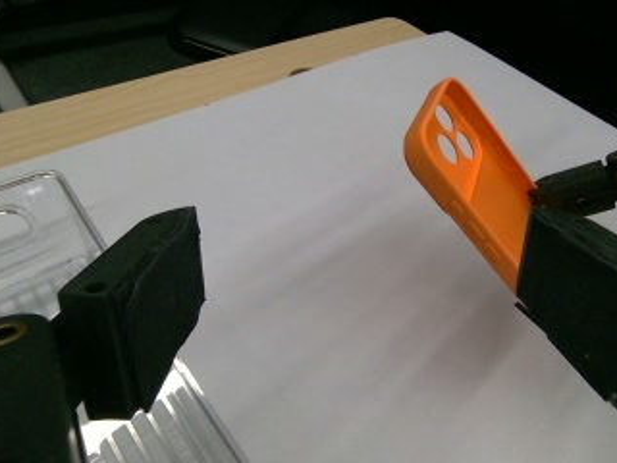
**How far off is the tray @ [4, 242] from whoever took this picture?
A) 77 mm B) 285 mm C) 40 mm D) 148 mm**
B

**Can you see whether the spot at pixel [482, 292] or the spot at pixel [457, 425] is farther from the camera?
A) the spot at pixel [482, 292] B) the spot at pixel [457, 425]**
A

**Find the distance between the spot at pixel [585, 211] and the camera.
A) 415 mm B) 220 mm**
B

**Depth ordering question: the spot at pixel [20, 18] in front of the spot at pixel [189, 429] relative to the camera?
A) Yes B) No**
B

